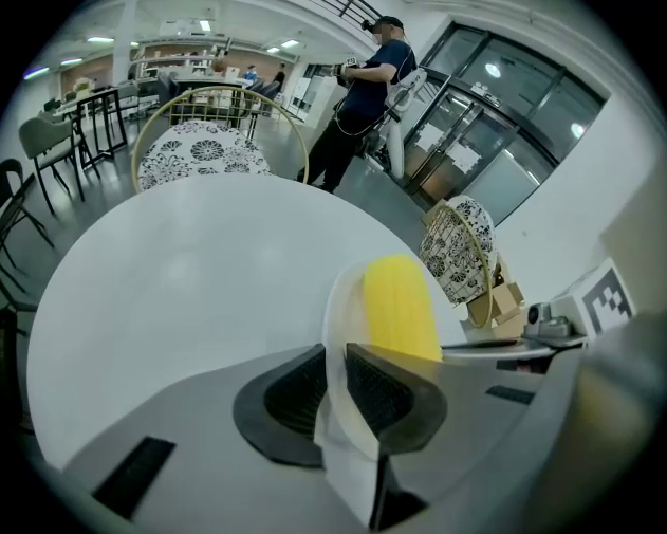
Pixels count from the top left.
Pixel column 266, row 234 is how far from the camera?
around 15.7 centimetres
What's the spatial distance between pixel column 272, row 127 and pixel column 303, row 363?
around 365.5 centimetres
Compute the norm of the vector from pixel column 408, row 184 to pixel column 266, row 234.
around 374.2 centimetres
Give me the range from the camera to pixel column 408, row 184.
around 302.0 centimetres
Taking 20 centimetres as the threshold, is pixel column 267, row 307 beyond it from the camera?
no
